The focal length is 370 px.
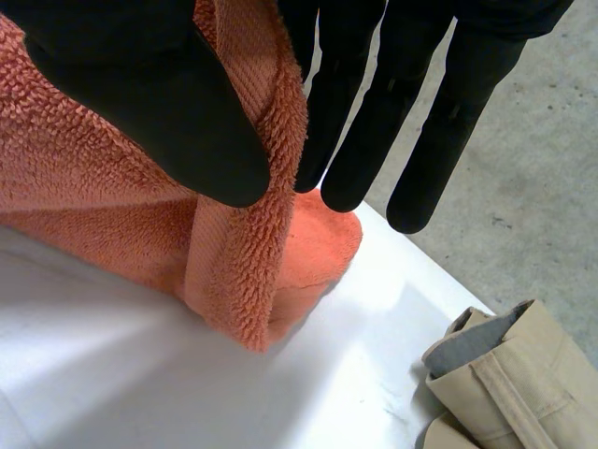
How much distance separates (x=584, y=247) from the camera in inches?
19.37

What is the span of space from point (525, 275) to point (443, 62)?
0.332 meters

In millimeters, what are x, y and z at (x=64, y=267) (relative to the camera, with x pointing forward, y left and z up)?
(172, 109, -22)

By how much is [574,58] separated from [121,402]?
0.607 meters

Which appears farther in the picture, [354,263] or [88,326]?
[354,263]

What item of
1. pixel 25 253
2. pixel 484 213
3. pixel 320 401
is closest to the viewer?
pixel 25 253

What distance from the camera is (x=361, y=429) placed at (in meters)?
0.201

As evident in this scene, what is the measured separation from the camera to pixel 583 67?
46.8 centimetres

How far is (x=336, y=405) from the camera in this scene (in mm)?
205

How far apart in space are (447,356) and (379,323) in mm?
68

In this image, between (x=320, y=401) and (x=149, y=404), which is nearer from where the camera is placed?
(x=149, y=404)

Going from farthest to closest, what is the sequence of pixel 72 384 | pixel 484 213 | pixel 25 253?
pixel 484 213 → pixel 25 253 → pixel 72 384

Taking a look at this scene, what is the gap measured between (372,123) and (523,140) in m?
0.471

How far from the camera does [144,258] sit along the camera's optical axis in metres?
0.176

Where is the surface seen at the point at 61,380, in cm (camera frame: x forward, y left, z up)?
(13.5, 8.7, -5.9)

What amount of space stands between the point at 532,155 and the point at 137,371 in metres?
0.550

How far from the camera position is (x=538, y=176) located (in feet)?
1.655

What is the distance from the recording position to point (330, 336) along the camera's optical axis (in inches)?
9.92

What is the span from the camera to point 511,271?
0.535m

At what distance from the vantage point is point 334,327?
263mm

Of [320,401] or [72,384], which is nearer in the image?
[72,384]

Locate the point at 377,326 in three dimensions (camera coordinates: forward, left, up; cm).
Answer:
(30.1, -6.7, -8.6)

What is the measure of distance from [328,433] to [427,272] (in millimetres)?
361
